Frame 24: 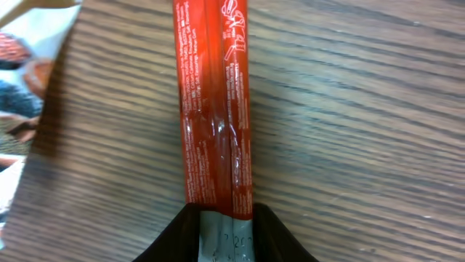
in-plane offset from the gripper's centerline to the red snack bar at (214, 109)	Left by 0.6 cm / up by 4.2 cm
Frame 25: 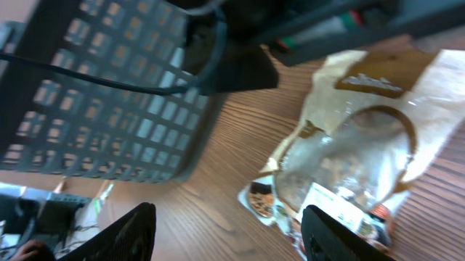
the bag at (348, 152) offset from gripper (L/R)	Right by 11.1 cm
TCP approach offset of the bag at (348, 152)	12.1 cm
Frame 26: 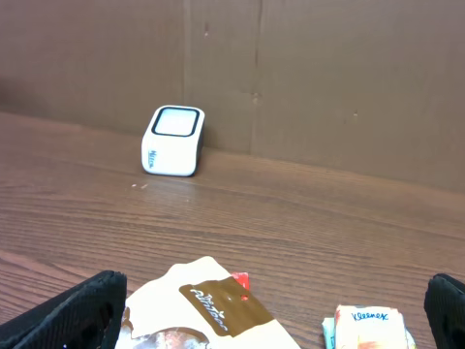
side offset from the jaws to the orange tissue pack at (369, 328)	Right by 6.8 cm
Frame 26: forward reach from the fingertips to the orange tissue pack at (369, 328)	9.3 cm
